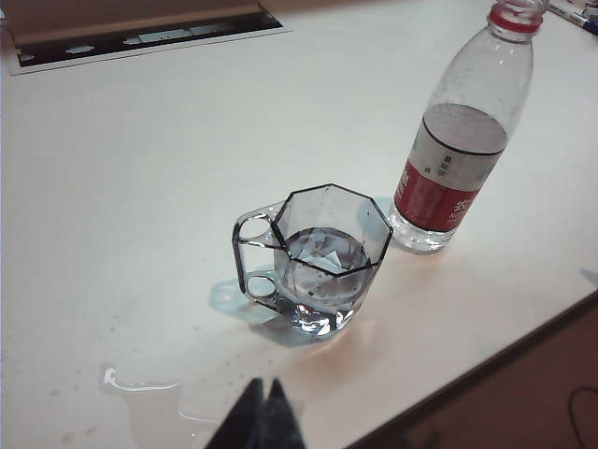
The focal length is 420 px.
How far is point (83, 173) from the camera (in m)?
0.435
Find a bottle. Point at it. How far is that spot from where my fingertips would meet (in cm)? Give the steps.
Where the fingertips would meet: at (265, 395), depth ≈ 9.5 cm
Bottle: at (472, 112), depth ≈ 30.9 cm
Forward = object depth - fingertip depth = 30.9 - 9.5 = 21.4 cm
Right of the fingertips ≈ 12.9 cm
Down from the fingertips ≈ -12.0 cm
Straight-line distance = sqrt(forward^2 + right^2 + down^2) = sqrt(21.4^2 + 12.9^2 + (-12.0)^2) = 27.7 cm
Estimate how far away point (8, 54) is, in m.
0.559
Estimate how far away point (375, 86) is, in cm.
60.7
